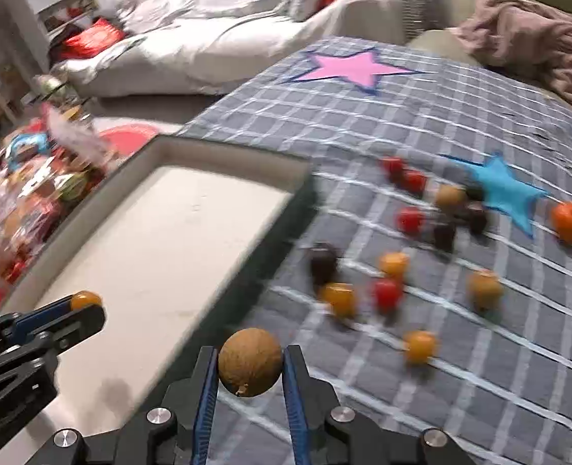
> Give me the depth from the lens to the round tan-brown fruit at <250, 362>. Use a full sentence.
The camera is separated from the round tan-brown fruit at <250, 362> by 0.100 metres.
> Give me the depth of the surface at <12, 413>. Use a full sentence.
The camera is separated from the surface at <12, 413> by 0.067 metres.
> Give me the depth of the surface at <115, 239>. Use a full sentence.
The camera is separated from the surface at <115, 239> by 0.283 metres.
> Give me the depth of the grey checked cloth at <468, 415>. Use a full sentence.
The camera is separated from the grey checked cloth at <468, 415> by 0.148 metres.
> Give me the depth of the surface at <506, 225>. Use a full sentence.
The camera is separated from the surface at <506, 225> by 0.237 metres.
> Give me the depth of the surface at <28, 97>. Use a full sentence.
The camera is separated from the surface at <28, 97> by 3.263 metres.
